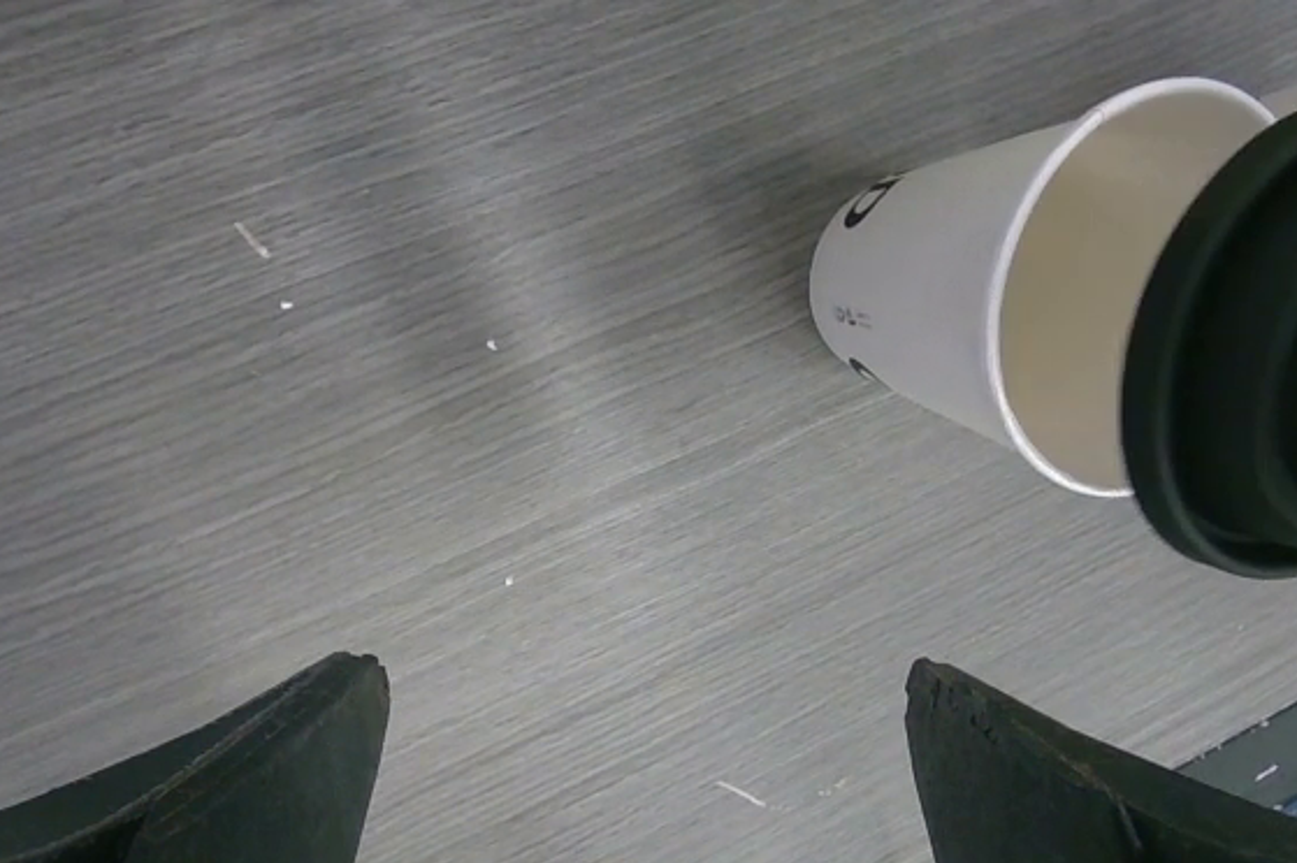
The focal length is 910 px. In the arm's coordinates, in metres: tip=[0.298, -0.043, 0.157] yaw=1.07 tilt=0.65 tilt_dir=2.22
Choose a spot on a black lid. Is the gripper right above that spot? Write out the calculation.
Black lid: at (1267, 337)
Where the gripper would land: (509, 492)
Gap right in the image ≈ 0.103 m
Gap up in the image ≈ 0.054 m
Image right, in the arm's axes = (cos(yaw), sin(yaw)) = (cos(1.07), sin(1.07)) = (0.480, 0.877)
Image up, in the arm's axes = (-sin(yaw), cos(yaw)) = (-0.877, 0.480)
Move = gap right × image right + gap up × image up = 0.103 × (0.480, 0.877) + 0.054 × (-0.877, 0.480) = (0.002, 0.116) m
New position = tip + move = (0.298, -0.043) + (0.002, 0.116) = (0.300, 0.073) m
Distance to move = √(0.002² + 0.116²) = 0.116 m
Lined up (within 0.02 m)? 0.116 ≥ 0.02, so no
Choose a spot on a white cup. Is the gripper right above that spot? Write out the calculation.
White cup: at (977, 284)
Where the gripper would land: (509, 492)
Gap right in the image ≈ 0.084 m
Gap up in the image ≈ 0.062 m
Image right, in the arm's axes = (cos(yaw), sin(yaw)) = (cos(1.07), sin(1.07)) = (0.480, 0.877)
Image up, in the arm's axes = (-sin(yaw), cos(yaw)) = (-0.877, 0.480)
Move = gap right × image right + gap up × image up = 0.084 × (0.480, 0.877) + 0.062 × (-0.877, 0.480) = (-0.014, 0.103) m
New position = tip + move = (0.298, -0.043) + (-0.014, 0.103) = (0.284, 0.060) m
Distance to move = √((-0.014)² + 0.103²) = 0.104 m
Lined up (within 0.02 m)? 0.104 ≥ 0.02, so no
